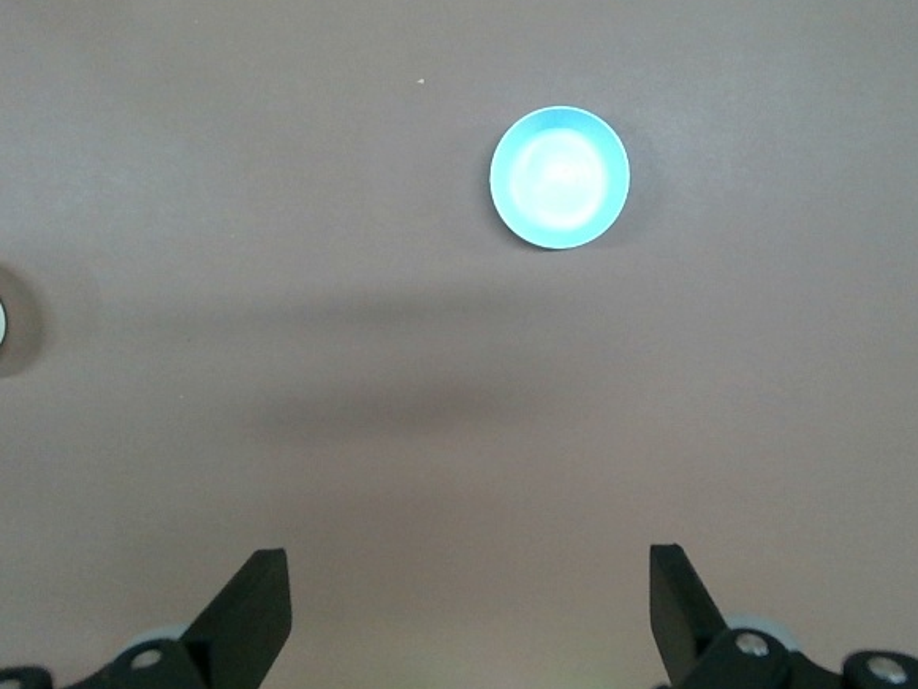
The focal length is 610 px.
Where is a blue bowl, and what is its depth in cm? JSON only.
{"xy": [561, 165], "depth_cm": 56.3}
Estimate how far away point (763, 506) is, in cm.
61.8
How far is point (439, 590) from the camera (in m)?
0.65
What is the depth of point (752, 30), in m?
0.54
